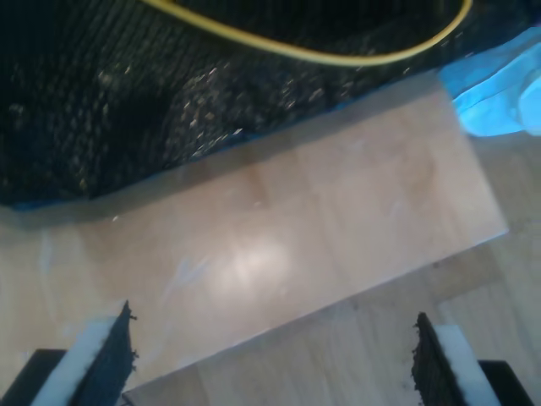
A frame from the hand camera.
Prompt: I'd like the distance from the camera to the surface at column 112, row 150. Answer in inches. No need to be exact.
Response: The distance between the lens and the surface at column 112, row 150 is 17 in.

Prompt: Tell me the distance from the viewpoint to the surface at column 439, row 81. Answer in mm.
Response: The surface at column 439, row 81 sits 536 mm from the camera.

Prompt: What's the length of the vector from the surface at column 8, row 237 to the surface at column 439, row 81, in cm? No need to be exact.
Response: The vector from the surface at column 8, row 237 to the surface at column 439, row 81 has a length of 44 cm.

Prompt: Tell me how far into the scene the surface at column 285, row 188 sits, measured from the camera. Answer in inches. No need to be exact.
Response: Seen from the camera, the surface at column 285, row 188 lies at a depth of 20 in.

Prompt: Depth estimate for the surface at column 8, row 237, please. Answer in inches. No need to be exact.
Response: The surface at column 8, row 237 lies at roughly 18 in from the camera.

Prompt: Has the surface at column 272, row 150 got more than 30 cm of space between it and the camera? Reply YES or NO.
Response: YES.

